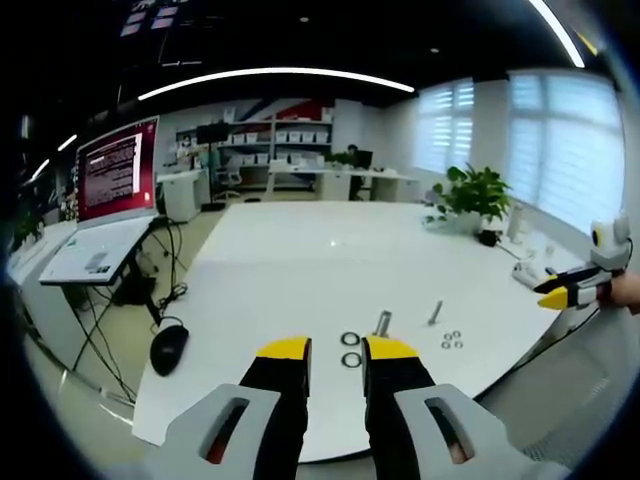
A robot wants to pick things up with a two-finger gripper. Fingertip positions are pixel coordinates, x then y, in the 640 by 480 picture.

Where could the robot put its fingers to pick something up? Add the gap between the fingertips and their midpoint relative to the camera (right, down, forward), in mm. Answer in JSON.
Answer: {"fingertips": [[164, 294], [195, 287]], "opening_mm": 89, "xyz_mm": [-380, 115, 410]}

